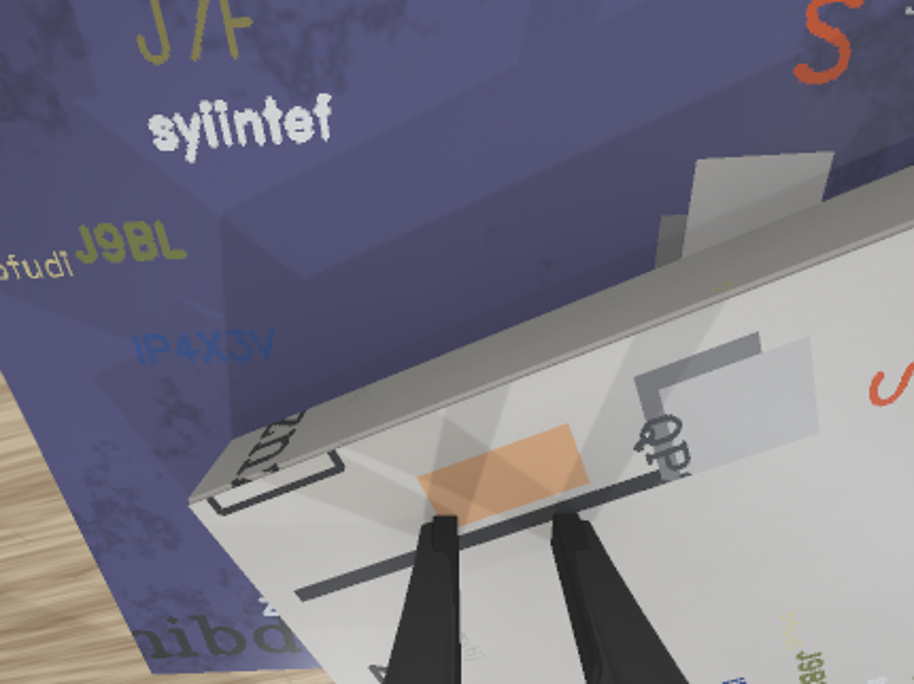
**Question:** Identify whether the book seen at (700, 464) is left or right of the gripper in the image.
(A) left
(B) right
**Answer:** B

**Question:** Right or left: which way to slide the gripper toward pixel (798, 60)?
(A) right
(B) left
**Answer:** A

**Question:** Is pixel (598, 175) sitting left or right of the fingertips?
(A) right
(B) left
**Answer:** A

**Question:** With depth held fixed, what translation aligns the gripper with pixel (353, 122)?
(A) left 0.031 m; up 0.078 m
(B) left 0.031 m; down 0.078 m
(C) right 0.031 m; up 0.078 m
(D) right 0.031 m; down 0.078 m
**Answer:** A

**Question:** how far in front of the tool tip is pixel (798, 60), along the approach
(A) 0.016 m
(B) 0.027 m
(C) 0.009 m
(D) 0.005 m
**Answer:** B

